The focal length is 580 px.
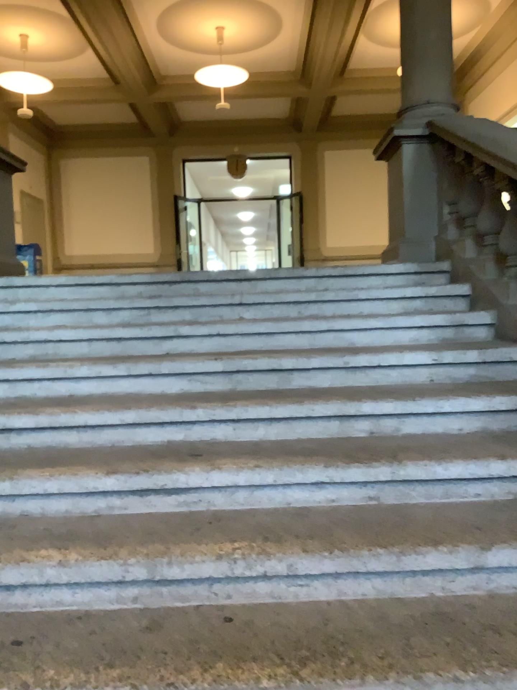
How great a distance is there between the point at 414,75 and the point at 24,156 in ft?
9.84

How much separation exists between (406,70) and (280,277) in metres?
1.86

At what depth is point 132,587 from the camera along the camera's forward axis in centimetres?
162

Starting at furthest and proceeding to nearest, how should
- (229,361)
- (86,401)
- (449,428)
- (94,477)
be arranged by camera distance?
(229,361) > (86,401) > (449,428) > (94,477)

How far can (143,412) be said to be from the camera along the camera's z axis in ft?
7.61

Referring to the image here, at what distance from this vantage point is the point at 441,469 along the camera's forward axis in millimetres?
1930

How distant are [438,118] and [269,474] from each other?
2458 mm

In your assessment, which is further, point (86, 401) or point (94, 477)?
point (86, 401)

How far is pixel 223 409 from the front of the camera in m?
2.33

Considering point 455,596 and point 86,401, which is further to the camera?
point 86,401

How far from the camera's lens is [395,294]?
3174mm

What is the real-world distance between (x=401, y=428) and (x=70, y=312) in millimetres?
1926

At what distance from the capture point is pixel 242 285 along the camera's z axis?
3490 millimetres

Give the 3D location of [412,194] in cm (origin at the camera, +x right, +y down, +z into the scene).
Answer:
(106, -99, 398)

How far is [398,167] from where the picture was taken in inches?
159

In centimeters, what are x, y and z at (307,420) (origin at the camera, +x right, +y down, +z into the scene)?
(19, 33, 227)

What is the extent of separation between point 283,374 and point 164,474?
792 mm

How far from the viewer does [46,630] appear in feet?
4.97

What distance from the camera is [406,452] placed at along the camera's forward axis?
78.3 inches

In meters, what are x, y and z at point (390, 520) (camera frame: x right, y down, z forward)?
(0.41, 0.56, 1.77)

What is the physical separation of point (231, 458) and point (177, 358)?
78 cm

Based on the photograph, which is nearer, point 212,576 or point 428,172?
point 212,576

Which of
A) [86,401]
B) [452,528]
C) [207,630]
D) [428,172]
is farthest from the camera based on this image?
[428,172]
